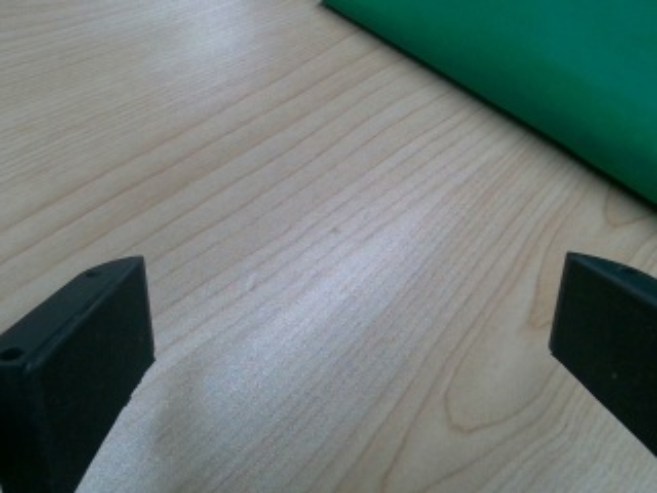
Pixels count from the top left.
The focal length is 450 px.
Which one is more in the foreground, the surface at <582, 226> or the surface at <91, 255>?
The surface at <91, 255>.
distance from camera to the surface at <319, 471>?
11.5 centimetres.
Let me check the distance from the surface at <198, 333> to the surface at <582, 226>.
13.9 centimetres.
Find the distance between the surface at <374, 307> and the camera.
13.9 centimetres.
